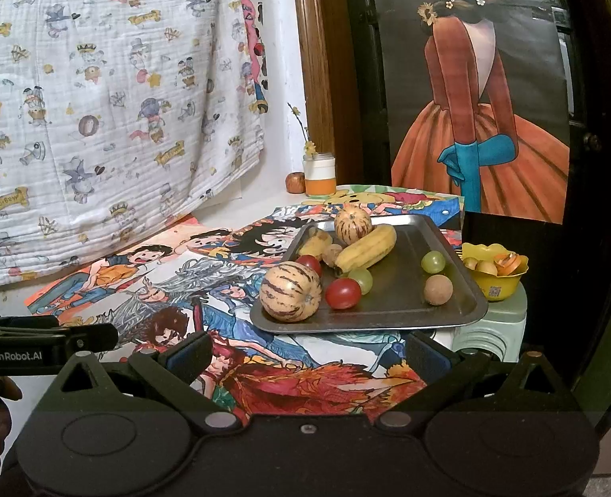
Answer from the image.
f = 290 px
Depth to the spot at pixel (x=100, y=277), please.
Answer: About 0.373 m from the camera.
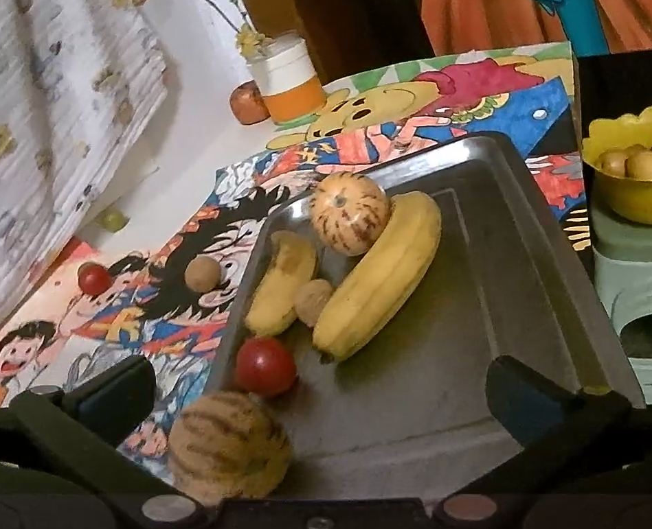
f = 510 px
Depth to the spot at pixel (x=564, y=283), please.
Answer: About 0.223 m from the camera.
